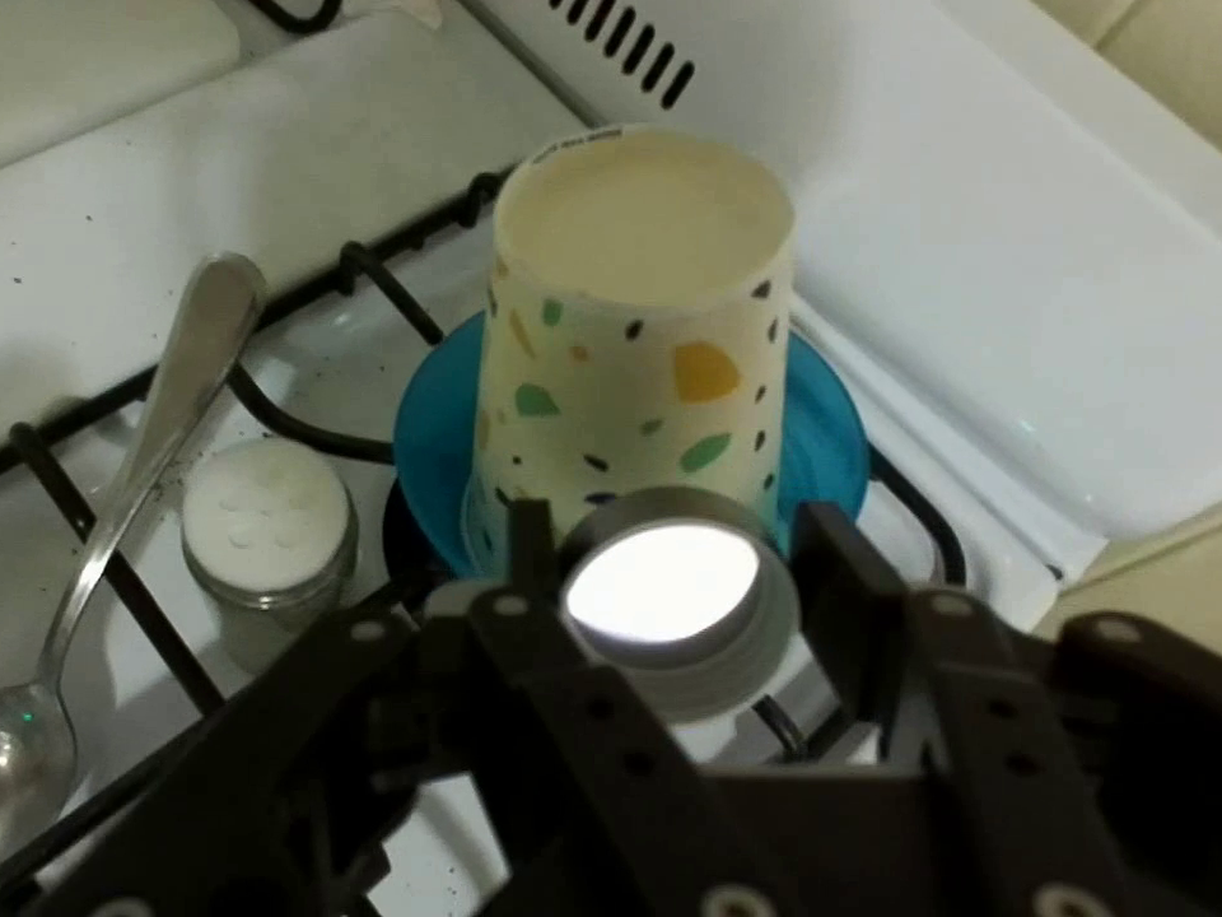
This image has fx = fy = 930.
**Question:** If someone viewed this photo upside down, would the grey tape look higher than the white-capped shaker to them?
**Answer:** yes

**Question:** If the white-capped shaker is towed to the left on screen, is it being pulled toward the grey tape?
**Answer:** no

**Question:** Listing the upside-down speckled paper cup and the white-capped shaker by position from left to right, someone accidentally reversed the order. Which ended up first, the upside-down speckled paper cup or the white-capped shaker?
**Answer:** the upside-down speckled paper cup

